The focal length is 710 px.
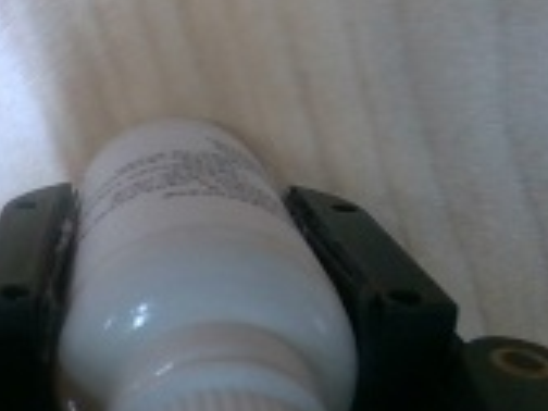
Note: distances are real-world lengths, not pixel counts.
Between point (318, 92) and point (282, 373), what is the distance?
0.06 m

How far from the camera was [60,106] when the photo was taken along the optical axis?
0.358 feet

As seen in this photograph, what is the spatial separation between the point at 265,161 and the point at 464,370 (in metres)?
0.05

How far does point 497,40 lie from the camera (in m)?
0.12

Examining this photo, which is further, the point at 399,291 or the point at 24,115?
the point at 24,115

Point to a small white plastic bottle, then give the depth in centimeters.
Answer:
[184,249], 7.1 centimeters

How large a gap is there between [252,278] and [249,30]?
51 mm

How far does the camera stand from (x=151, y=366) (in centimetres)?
6.4

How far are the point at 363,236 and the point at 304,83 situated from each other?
0.03m

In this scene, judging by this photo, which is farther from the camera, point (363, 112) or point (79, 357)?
point (363, 112)

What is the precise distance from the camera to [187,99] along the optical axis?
0.11 metres

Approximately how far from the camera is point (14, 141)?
110 mm

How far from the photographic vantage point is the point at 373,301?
79 millimetres

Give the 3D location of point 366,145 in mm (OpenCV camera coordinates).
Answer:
(14, -10, 120)

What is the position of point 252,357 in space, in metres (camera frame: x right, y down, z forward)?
(-0.002, 0.014, 0.066)

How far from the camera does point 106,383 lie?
6.8 cm

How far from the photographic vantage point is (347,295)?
0.08m
